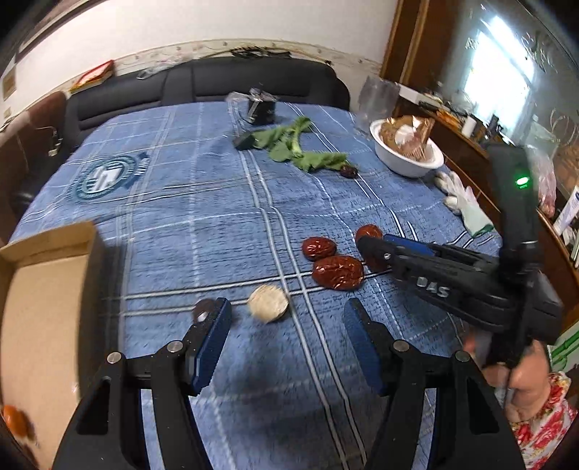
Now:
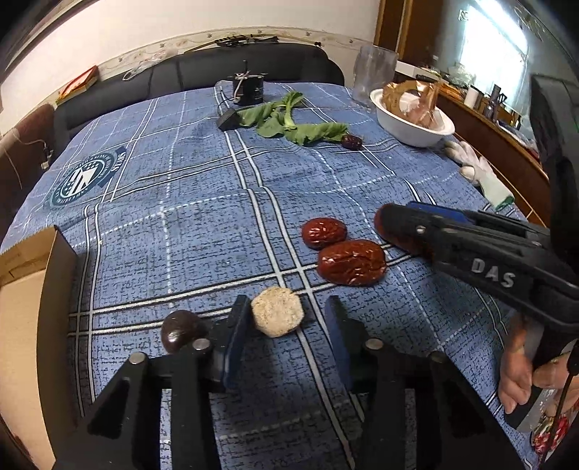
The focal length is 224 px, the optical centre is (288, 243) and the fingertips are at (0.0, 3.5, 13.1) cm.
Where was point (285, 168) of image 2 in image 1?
[291, 193]
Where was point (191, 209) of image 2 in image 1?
[216, 221]
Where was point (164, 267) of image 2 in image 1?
[192, 265]
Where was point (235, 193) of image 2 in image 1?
[251, 212]
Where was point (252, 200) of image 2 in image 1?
[264, 218]
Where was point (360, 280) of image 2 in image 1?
[343, 285]
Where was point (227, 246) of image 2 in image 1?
[244, 253]
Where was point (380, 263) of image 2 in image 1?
[358, 274]
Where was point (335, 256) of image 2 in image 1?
[325, 266]
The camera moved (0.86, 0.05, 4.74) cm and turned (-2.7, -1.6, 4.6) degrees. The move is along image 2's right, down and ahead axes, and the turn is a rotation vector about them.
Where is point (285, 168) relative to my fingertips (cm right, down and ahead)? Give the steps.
Same point in image 1: (291, 193)
Lens distortion: too large to triangulate
Depth by eye ~ 20.4 cm
Right of the camera ~ -0.3 cm
Down from the camera ~ -7.1 cm
Offset = (right, down, depth) - fingertips = (-0.3, -7.1, 20.4) - (0.0, 3.5, 13.1) = (-0.3, -10.6, 7.3) cm
Between the fingers? no
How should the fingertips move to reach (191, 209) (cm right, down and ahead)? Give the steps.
Same point in image 1: (216, 221)
Lens distortion: too large to triangulate
Depth by eye ~ 15.5 cm
Right of the camera ~ -7.2 cm
Down from the camera ~ -2.5 cm
Offset = (right, down, depth) - fingertips = (-7.2, -2.5, 15.5) - (0.0, 3.5, 13.1) = (-7.2, -6.0, 2.4) cm
Between the fingers? no
